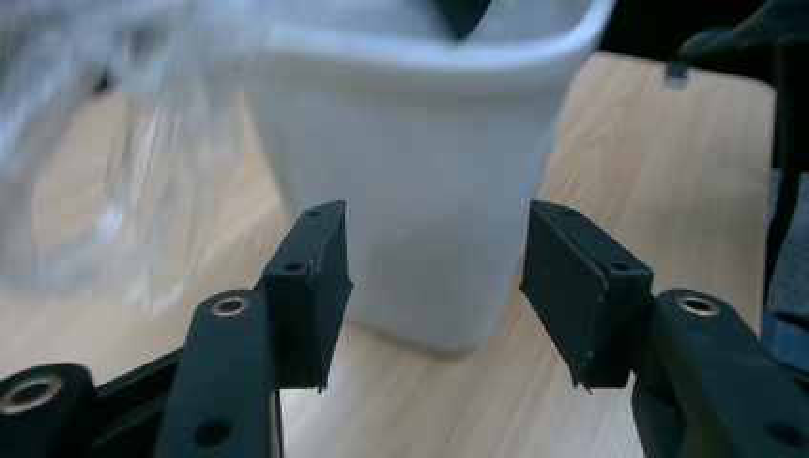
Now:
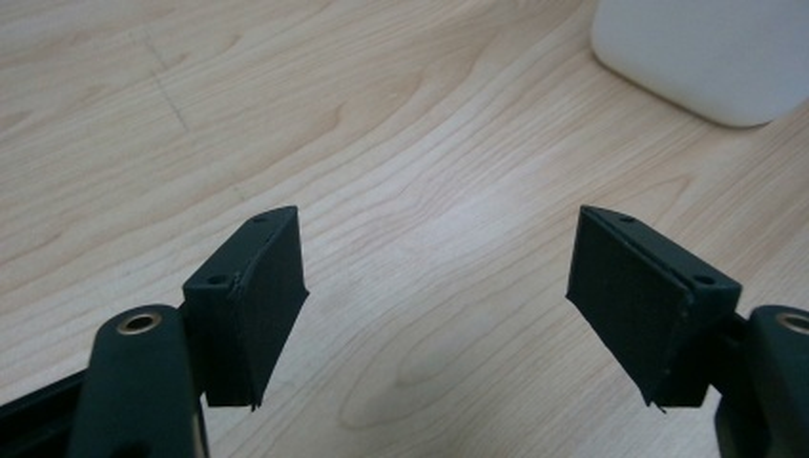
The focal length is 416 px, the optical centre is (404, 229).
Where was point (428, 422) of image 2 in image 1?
out of view
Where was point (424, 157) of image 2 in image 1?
out of view
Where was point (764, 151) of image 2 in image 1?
[476, 379]
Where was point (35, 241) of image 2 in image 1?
out of view
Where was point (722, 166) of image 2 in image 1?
[440, 414]
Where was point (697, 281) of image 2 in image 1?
on the gripper
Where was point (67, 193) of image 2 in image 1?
out of view
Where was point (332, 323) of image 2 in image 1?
out of view
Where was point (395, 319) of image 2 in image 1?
out of view
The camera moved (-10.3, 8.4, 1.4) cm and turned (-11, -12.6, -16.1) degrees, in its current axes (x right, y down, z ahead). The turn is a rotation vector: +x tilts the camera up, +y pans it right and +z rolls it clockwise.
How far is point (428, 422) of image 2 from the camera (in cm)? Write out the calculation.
Same point in image 1: out of view, so can't triangulate
Estimated depth ≈ 12.7 cm
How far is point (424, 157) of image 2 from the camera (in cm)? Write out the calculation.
Same point in image 1: out of view, so can't triangulate
Estimated depth ≈ 19.0 cm
